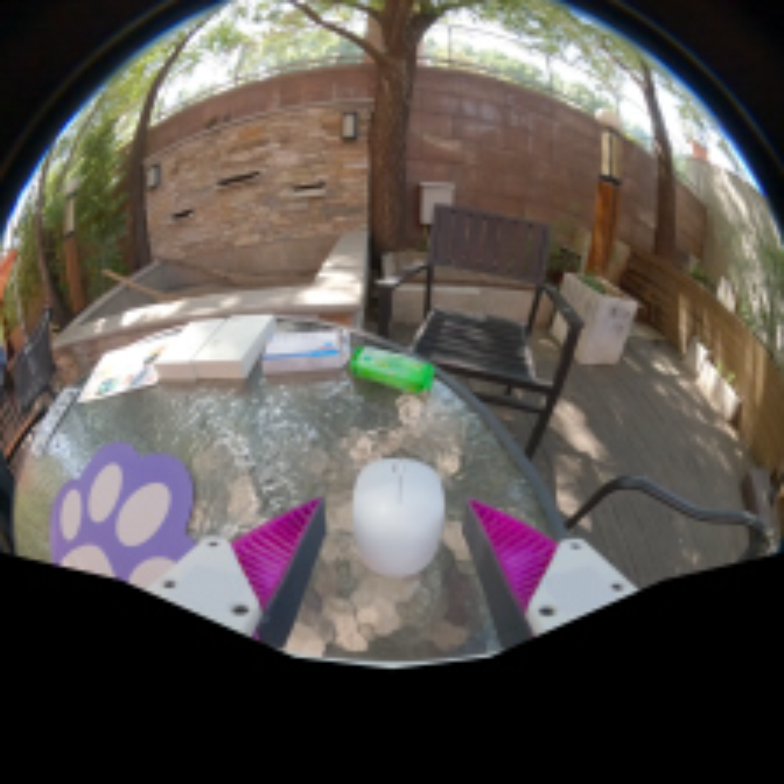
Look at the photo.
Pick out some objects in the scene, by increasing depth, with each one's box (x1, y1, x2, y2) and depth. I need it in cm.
1. white computer mouse: [354, 458, 444, 578]; 18.8 cm
2. white box: [154, 318, 224, 382]; 32.5 cm
3. green plastic bottle: [350, 346, 434, 392]; 33.7 cm
4. white box: [192, 315, 276, 378]; 34.9 cm
5. white box: [262, 329, 346, 374]; 36.4 cm
6. black metal chair: [378, 206, 584, 458]; 105.9 cm
7. white planter box: [550, 273, 637, 364]; 157.1 cm
8. white box: [420, 182, 455, 224]; 249.0 cm

